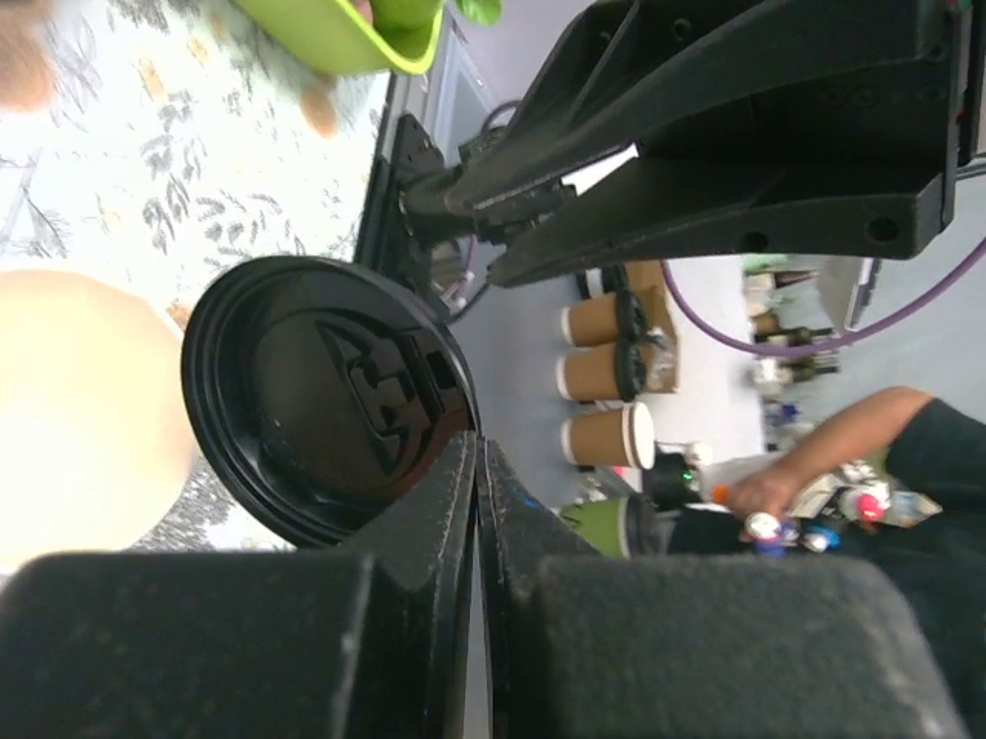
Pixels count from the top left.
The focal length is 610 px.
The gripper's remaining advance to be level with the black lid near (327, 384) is 2.8 cm.
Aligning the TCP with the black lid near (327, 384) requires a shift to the left.
